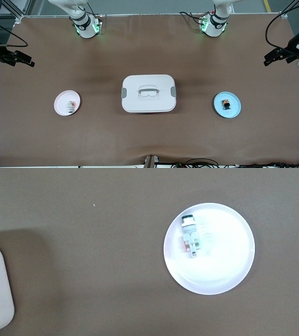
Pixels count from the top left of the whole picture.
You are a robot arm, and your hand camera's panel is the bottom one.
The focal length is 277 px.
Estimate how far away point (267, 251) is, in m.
0.572
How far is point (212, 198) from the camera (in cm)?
56.3
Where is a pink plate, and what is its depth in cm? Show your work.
Pixel: (226, 267)
Edges: (163, 249), (255, 249)
Span in the image = 255 - 163 = 92 px
Physical span ≈ 18.7 cm
Depth = focal length · physical span / span in the image = 277 · 18.7 / 92 = 56.3 cm
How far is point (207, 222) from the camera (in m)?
0.568
